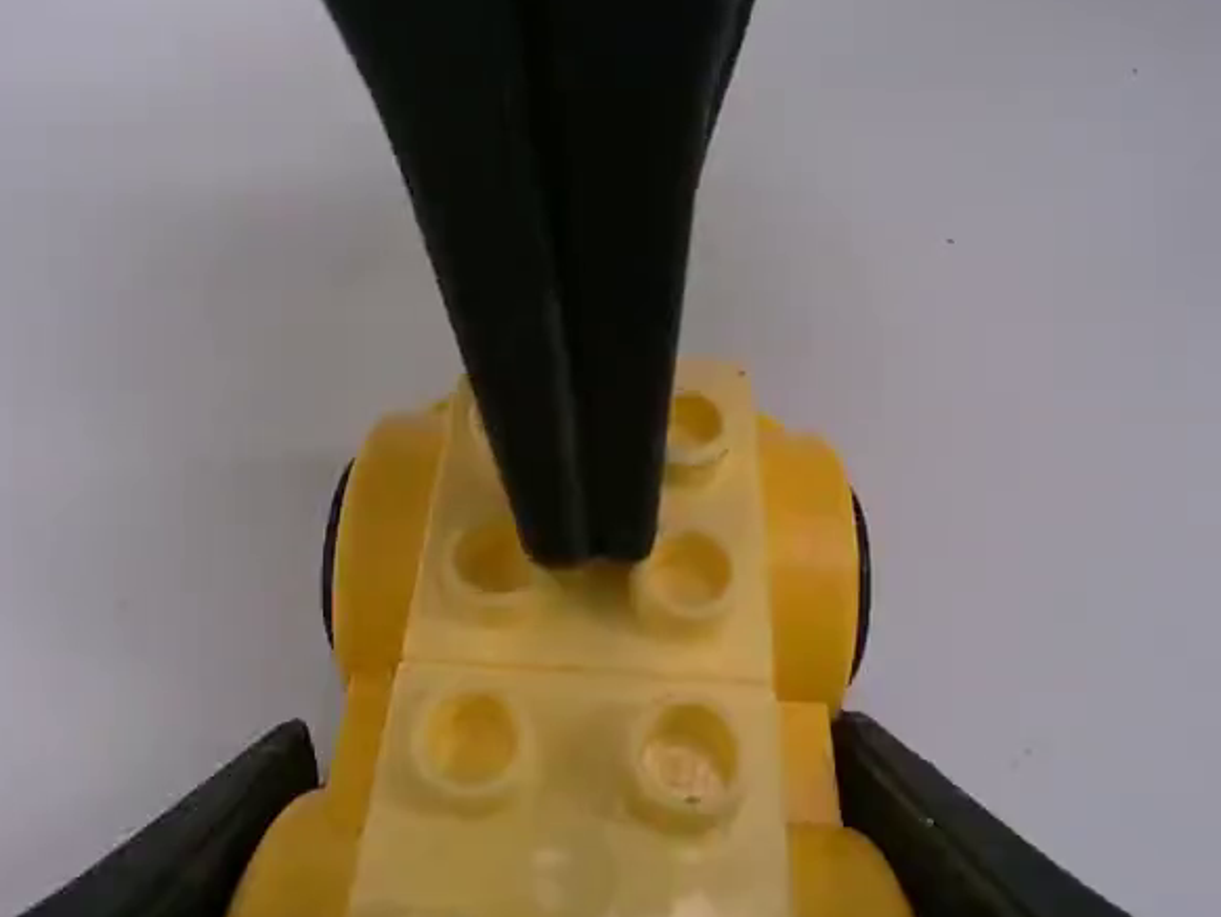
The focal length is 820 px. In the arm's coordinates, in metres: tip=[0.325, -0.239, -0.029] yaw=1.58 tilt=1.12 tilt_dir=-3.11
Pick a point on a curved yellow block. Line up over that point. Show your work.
Curved yellow block: at (808, 494)
Where the gripper would land: (571, 762)
Error right in the picture ≈ 0.027 m
Error up in the picture ≈ 0.021 m
Picture right, in the arm's axes = (cos(yaw), sin(yaw)) = (cos(1.58), sin(1.58)) = (-0.009, 1.000)
Picture up, in the arm's axes = (-sin(yaw), cos(yaw)) = (-1.000, -0.009)
Move = error right · picture right + error up · picture up = 0.027 · (-0.009, 1.000) + 0.021 · (-1.000, -0.009) = (-0.021, 0.027) m
Goal = tip + move = (0.325, -0.239) + (-0.021, 0.027) = (0.304, -0.212) m
Length of the move = √((-0.021)² + 0.027²) = 0.034 m
Lined up to begin with (within 0.02 m)? 0.034 ≥ 0.02, so no
